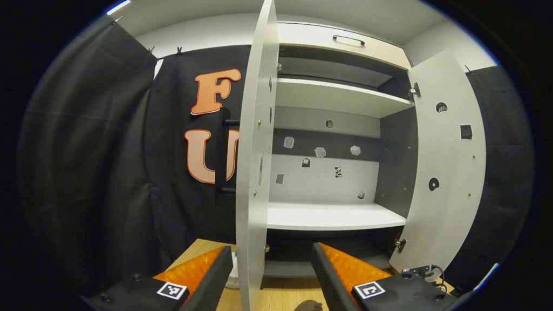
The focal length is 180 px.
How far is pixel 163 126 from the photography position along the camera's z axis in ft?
2.889

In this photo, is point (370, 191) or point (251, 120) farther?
point (370, 191)

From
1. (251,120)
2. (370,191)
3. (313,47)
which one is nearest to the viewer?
(251,120)

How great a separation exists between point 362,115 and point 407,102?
27.2cm

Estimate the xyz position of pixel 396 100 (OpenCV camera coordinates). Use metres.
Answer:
(0.393, -0.212, 0.438)

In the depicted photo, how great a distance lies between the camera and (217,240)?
85.4cm

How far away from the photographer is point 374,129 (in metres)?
0.691

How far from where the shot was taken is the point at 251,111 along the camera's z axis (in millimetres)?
172

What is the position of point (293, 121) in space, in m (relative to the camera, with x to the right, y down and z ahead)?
(0.072, -0.161, 0.708)

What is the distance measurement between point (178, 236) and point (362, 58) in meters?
1.422

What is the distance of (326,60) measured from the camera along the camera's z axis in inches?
21.90

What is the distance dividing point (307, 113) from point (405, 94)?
42.6 cm

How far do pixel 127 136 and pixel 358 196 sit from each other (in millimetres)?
1302

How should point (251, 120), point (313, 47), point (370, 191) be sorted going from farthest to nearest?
point (370, 191)
point (313, 47)
point (251, 120)

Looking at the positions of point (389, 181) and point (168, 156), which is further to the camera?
point (168, 156)

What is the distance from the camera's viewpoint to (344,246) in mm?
553

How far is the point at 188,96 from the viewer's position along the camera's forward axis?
2.942 ft

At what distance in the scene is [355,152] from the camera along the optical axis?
0.692m

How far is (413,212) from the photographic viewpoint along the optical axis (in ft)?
1.208

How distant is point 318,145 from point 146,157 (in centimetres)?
99.6

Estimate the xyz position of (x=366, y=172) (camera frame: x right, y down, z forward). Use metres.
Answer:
(0.399, 0.079, 0.686)

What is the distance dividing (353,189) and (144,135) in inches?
48.98

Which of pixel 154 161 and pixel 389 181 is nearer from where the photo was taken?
pixel 389 181
